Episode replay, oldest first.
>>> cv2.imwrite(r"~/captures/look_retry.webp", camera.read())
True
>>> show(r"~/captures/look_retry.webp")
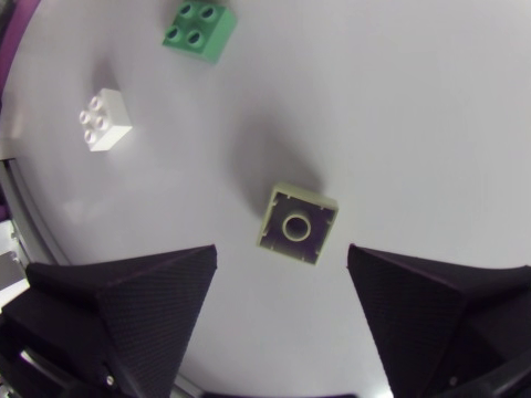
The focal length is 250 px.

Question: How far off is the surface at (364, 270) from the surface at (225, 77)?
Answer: 12.4 cm.

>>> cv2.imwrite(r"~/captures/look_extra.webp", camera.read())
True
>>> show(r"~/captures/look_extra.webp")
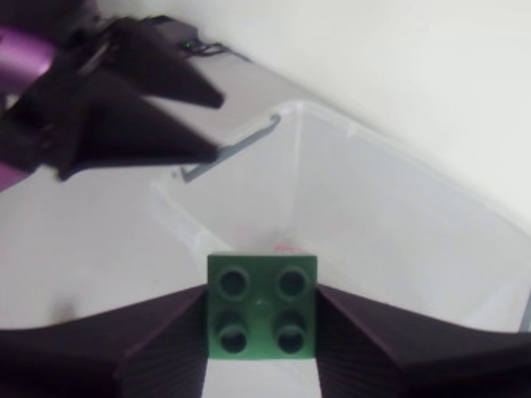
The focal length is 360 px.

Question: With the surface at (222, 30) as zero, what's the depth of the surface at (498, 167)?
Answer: -42.0 cm.

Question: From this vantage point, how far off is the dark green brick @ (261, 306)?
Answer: 10.1 cm.

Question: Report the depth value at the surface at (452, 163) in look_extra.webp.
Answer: 53.9 cm.

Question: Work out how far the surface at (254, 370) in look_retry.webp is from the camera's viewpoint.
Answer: 17.3 cm.

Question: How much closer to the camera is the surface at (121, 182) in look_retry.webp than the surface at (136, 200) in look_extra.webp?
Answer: 32.6 cm.

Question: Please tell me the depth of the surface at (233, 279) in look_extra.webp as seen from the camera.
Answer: 10.1 cm.

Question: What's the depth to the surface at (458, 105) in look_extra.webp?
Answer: 48.3 cm.

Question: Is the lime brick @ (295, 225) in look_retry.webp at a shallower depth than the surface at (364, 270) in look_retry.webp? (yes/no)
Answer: No.

